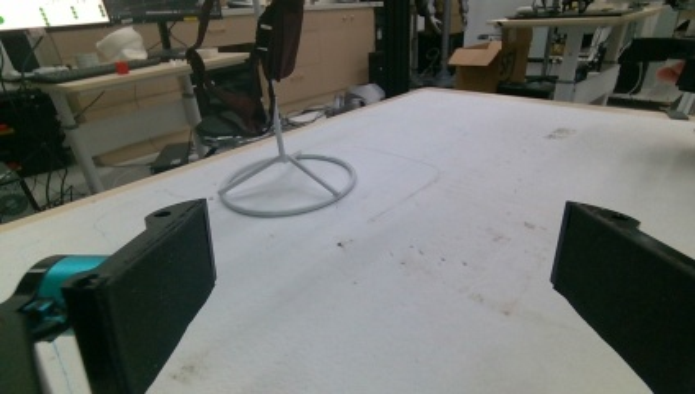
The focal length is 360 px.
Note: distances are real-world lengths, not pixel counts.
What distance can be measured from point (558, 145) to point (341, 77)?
3.132 metres

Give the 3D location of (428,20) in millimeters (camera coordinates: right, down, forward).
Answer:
(761, -1662, 3337)

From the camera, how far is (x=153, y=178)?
405 mm

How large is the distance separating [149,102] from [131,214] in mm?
2143

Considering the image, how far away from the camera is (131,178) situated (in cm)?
204.6

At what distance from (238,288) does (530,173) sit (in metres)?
0.296

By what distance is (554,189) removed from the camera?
324 mm

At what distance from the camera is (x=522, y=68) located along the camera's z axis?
232.0cm

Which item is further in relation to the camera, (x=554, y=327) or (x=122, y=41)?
(x=122, y=41)

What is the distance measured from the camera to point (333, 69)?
3.245 metres

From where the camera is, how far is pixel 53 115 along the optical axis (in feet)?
6.589

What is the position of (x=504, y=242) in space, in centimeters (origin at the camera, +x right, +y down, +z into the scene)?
(11.4, 3.3, 25.9)

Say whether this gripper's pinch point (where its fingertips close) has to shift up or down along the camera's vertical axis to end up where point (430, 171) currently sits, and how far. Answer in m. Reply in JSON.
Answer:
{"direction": "up", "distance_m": 0.034}

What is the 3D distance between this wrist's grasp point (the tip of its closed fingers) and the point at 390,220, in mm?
184

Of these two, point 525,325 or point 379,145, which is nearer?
point 525,325

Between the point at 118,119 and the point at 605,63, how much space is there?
279.2 centimetres

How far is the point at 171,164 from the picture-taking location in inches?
81.74

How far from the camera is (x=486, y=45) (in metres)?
2.301

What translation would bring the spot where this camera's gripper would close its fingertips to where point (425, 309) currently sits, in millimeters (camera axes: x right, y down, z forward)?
(36, 58, 94)

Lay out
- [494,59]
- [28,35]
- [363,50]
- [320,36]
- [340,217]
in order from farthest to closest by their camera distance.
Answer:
[363,50] > [320,36] > [494,59] > [28,35] > [340,217]

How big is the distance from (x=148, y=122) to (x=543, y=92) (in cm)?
210.6

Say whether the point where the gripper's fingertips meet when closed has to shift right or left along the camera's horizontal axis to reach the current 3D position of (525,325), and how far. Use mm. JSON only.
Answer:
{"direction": "right", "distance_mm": 87}

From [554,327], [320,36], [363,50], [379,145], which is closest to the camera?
[554,327]

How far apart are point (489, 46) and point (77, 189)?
2557mm

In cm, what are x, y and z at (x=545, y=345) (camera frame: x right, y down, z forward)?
(10.1, 7.6, 18.1)

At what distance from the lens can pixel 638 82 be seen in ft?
8.944

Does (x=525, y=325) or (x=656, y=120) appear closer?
(x=525, y=325)
